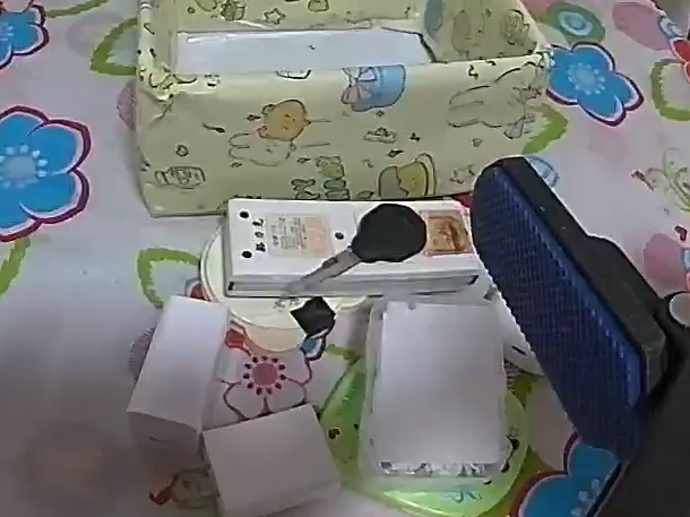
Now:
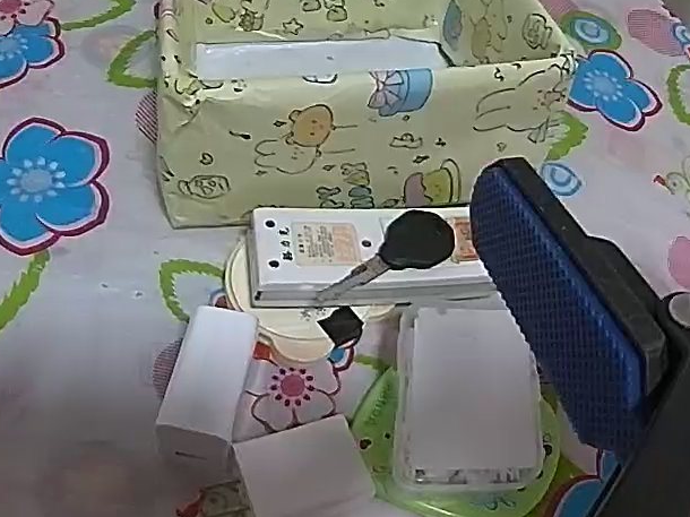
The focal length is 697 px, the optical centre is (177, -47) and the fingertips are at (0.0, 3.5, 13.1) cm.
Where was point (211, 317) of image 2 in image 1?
[182, 308]
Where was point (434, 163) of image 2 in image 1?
[409, 157]
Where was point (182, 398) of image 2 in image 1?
[153, 386]
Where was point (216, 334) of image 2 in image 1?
[187, 324]
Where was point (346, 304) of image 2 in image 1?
[319, 295]
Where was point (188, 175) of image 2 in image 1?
[164, 166]
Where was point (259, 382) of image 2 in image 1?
[232, 371]
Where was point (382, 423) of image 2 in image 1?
[351, 414]
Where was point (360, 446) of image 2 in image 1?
[328, 436]
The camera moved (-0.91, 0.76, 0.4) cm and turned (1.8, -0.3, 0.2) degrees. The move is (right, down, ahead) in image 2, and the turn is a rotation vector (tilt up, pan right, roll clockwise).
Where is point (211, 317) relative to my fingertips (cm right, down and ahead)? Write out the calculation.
Match in image 1: (182, 308)
Lens distortion: too large to triangulate
Depth ≈ 24.5 cm
Right of the camera ≈ 1.3 cm
Down from the camera ≈ 14.2 cm
Offset = (right, down, depth) − fingertips = (1.3, 14.2, 24.5) − (0.0, 3.5, 13.1) = (1.3, 10.7, 11.4) cm
If I closed now, would that point be between the fingertips? no
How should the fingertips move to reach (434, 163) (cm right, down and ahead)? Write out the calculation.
Match in image 1: (409, 157)
Lens distortion: too large to triangulate
Depth ≈ 30.8 cm
Right of the camera ≈ 12.3 cm
Down from the camera ≈ 10.1 cm
Offset = (right, down, depth) − fingertips = (12.3, 10.1, 30.8) − (0.0, 3.5, 13.1) = (12.3, 6.6, 17.7) cm
If I closed now, would that point be between the fingertips? no
